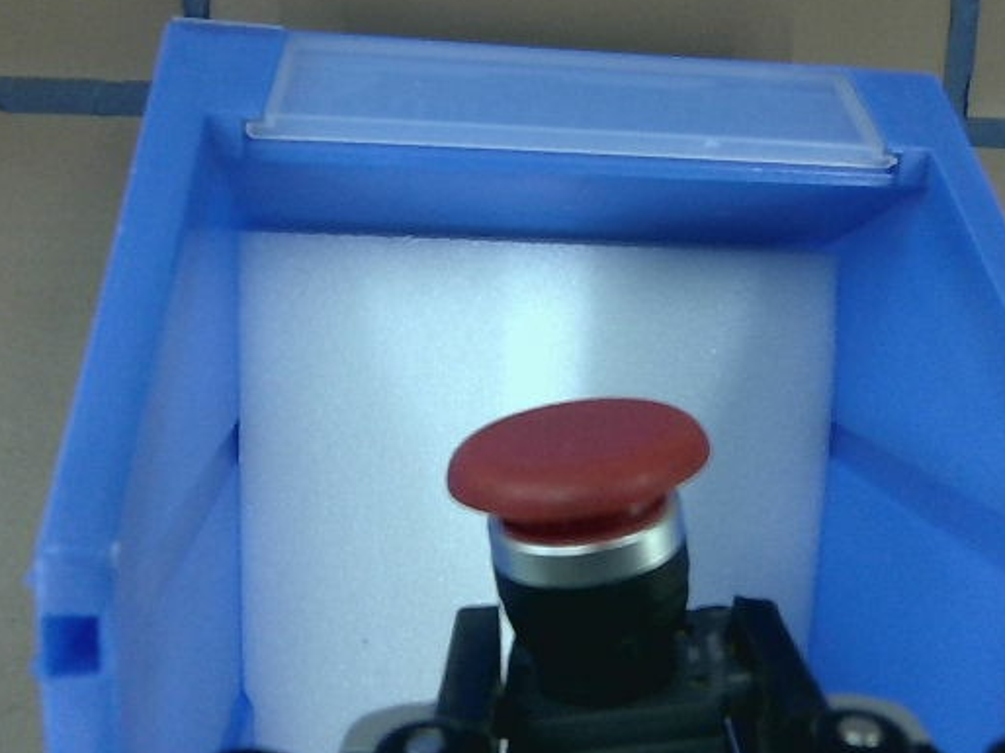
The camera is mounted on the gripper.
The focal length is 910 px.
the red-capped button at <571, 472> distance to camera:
13.3 cm.
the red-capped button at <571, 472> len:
4.1 cm.
